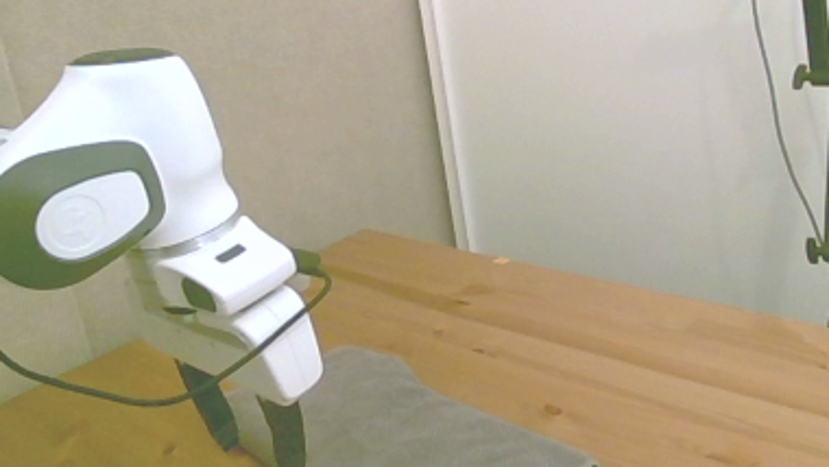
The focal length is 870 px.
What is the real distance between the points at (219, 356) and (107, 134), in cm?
19.4
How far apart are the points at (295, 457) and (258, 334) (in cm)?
14.4
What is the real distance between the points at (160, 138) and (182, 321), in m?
0.168
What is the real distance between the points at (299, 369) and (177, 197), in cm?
14.6
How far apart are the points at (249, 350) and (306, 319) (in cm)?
4.5
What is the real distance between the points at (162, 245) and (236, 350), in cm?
9.3
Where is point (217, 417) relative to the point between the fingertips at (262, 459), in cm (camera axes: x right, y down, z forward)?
-4.1, -3.1, 1.1
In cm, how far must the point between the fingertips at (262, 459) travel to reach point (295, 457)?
5.4
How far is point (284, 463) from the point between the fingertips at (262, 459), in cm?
5.7
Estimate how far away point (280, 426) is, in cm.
64.9
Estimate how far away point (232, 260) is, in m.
0.601
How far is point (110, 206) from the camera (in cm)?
53.5
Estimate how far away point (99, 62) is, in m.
0.567
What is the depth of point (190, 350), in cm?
67.0
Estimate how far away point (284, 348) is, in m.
0.597
